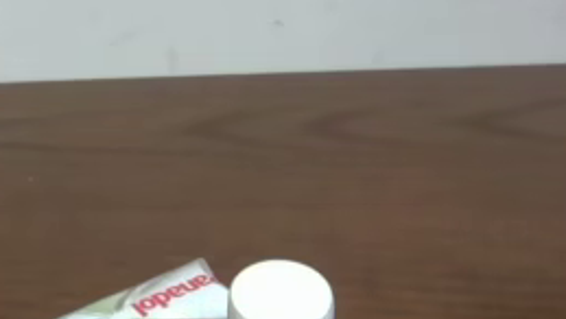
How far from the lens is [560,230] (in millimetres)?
430

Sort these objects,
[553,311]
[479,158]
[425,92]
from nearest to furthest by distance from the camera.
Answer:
[553,311]
[479,158]
[425,92]

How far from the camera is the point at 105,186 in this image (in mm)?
461

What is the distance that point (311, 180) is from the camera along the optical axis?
47.4 cm

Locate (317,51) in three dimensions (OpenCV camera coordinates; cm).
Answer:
(2.6, -9.1, 62.0)

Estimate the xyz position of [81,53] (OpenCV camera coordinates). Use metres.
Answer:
(-0.175, -0.093, 0.605)

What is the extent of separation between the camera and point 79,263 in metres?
0.388

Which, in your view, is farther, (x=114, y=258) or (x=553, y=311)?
(x=114, y=258)

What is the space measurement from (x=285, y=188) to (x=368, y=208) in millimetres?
53

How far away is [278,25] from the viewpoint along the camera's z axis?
0.606 metres

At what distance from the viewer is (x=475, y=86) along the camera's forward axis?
0.604 metres

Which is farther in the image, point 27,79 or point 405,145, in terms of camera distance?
point 27,79

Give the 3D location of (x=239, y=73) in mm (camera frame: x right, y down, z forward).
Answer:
(-40, -74, 625)

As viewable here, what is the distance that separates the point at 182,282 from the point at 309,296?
0.452ft

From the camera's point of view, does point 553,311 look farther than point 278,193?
No

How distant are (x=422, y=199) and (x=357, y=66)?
204 mm

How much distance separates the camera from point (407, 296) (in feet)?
1.227

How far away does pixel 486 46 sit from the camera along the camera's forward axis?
0.629 metres

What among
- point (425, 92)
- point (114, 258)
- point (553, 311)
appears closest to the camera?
point (553, 311)

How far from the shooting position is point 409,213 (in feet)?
1.451

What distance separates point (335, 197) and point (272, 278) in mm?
253

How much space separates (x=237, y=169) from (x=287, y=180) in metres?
0.036

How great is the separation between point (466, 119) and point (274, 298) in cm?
38.5
